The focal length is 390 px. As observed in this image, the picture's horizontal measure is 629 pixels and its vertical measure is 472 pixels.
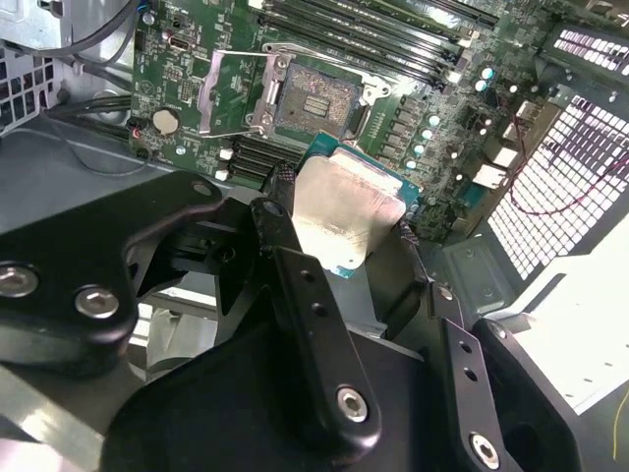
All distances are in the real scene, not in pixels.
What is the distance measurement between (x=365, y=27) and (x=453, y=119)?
0.334 feet

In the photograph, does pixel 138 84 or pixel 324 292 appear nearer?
pixel 324 292

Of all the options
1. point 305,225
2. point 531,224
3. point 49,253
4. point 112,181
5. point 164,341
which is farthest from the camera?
point 164,341

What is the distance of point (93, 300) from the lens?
0.061 m

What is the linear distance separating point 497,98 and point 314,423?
298 mm

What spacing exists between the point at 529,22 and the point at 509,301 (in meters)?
0.196

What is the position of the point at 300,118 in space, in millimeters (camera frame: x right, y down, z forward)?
(-10, -93, 314)

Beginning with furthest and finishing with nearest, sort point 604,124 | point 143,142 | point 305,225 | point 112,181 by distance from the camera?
point 143,142 > point 112,181 > point 604,124 > point 305,225

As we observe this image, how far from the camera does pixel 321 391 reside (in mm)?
62

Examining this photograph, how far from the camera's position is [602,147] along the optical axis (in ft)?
0.758

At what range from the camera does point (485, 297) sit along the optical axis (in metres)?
0.273

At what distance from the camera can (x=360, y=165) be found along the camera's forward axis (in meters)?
0.141

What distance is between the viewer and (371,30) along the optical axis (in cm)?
27.7

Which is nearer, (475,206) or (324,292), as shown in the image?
(324,292)

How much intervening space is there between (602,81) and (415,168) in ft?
0.468

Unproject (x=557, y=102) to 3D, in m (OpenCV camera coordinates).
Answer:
(0.176, -0.094, 0.277)

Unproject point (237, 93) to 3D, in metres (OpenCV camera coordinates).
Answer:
(-0.059, -0.111, 0.307)

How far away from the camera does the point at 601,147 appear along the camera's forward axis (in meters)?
0.232

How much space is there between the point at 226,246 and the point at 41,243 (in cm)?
4.5

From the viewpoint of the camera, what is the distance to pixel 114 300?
0.206 feet

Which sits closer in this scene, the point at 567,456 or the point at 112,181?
the point at 567,456

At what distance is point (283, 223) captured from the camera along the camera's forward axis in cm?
10.5

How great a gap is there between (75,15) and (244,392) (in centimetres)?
33.7
